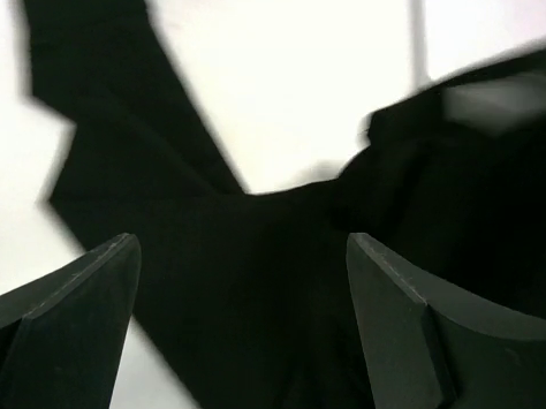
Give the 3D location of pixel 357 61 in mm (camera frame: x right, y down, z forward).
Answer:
(83, -141, 443)

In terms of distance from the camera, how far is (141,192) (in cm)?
37.6

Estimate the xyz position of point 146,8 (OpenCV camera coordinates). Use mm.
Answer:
(-120, -186, 416)

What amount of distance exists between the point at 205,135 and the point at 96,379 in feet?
1.009

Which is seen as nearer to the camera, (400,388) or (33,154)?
(400,388)

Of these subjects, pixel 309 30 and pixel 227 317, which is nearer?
pixel 227 317

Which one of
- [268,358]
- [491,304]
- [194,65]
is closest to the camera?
[491,304]

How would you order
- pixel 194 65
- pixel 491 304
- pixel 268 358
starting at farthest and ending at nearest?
1. pixel 194 65
2. pixel 268 358
3. pixel 491 304

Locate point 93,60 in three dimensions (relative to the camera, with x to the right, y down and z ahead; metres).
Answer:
(-0.161, -0.130, 0.395)

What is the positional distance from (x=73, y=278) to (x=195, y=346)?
0.274 m

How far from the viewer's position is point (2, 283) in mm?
351

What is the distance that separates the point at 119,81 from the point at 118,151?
6.7cm

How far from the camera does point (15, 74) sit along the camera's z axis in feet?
1.265

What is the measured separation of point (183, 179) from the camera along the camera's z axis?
0.381 metres

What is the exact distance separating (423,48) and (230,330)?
32.1 centimetres

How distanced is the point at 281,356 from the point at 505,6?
43.4 cm

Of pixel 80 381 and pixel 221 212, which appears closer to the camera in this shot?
pixel 80 381

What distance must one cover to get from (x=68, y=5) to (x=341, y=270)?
0.341 m

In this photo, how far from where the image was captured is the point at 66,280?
0.102 metres

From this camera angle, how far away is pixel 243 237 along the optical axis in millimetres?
381

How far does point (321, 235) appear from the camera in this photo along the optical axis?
0.370 m

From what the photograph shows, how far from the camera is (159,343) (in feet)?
1.174

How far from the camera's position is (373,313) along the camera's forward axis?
0.119 meters
